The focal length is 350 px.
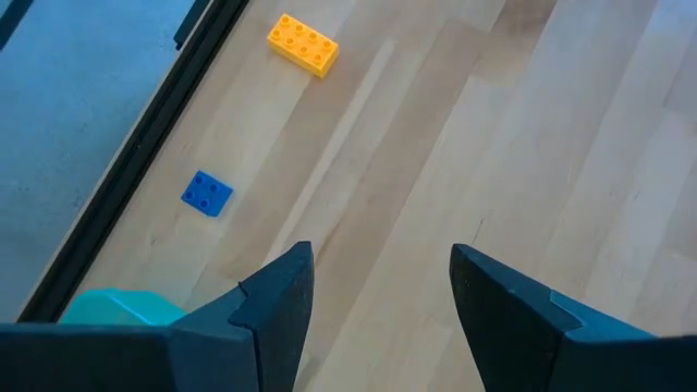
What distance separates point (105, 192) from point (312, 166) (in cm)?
20.3

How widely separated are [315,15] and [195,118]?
16.5 cm

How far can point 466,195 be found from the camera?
34.4 centimetres

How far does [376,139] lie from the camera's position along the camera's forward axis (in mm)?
353

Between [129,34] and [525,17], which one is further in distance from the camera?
[129,34]

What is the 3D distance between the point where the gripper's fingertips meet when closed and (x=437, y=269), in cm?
24.1

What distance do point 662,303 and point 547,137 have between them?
0.19 m

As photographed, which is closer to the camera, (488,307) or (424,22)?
(488,307)

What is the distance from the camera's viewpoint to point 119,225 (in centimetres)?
34.5

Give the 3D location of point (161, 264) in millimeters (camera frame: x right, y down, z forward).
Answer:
(-184, 62, 339)

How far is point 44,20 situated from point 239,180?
1523 mm

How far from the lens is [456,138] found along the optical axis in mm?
352

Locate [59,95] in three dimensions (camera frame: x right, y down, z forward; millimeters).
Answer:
(-1040, -373, 1242)

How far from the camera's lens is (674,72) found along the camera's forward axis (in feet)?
1.17

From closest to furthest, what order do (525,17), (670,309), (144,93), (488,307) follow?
(488,307), (670,309), (525,17), (144,93)

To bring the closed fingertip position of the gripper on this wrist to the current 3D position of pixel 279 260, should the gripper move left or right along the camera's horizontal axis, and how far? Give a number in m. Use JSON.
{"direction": "left", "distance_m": 0.028}

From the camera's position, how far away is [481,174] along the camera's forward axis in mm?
346

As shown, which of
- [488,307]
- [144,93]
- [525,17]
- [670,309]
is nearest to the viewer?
[488,307]

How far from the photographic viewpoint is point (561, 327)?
0.06 metres

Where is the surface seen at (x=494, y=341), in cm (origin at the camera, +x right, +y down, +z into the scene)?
(3.2, 3.1, 7.8)

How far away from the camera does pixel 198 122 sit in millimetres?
358

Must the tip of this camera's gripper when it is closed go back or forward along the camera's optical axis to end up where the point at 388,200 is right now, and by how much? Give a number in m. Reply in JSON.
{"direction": "forward", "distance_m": 0.235}

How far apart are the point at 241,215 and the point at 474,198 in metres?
0.23

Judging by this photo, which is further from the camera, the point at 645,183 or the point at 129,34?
the point at 129,34

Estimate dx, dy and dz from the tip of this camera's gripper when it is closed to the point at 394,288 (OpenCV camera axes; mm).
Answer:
(31, 64, 223)

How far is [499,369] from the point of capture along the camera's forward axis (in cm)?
7.7

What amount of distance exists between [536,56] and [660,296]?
0.26 metres
